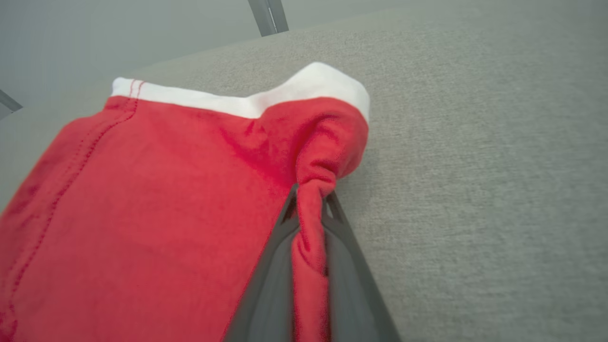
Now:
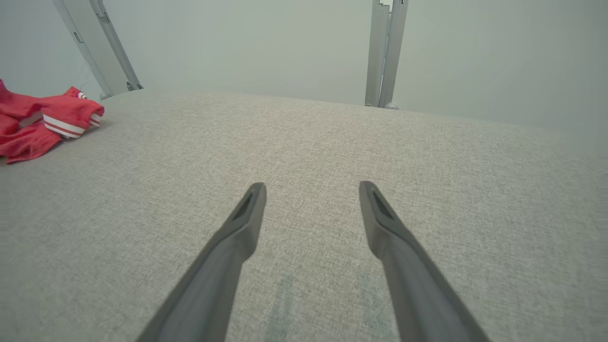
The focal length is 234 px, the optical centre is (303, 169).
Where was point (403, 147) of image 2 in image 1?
[259, 70]
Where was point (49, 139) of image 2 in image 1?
out of view
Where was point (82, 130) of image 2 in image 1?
out of view
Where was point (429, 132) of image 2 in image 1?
[289, 46]
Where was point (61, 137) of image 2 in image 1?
out of view
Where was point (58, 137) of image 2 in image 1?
out of view
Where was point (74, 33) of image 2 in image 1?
out of view
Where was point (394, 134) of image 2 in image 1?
[254, 60]
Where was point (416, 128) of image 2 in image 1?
[278, 46]
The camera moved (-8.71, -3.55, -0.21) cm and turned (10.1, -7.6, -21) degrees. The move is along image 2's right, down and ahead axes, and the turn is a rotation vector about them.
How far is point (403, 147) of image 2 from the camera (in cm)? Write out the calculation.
Same point in image 1: (259, 70)
Lens distortion: small
Corrected for the turn = (259, 70) rotated by (-10.1, 7.6, 21) degrees = (320, 112)
Parallax in x = 320 - 403 = -83 px
Pixels from centre = 320 - 303 = 17 px
Depth = (focal length * move right - pixels from centre * move ahead) / parallax = (234 * (-8.71) - 17 * (-0.21)) / (-83) = (-2038.14 - (-3.57)) / (-83) = -2034.57 / (-83) = 24.5 cm
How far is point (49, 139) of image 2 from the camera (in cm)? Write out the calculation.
Same point in image 1: out of view, so can't triangulate
Estimated depth ~ 30.8 cm
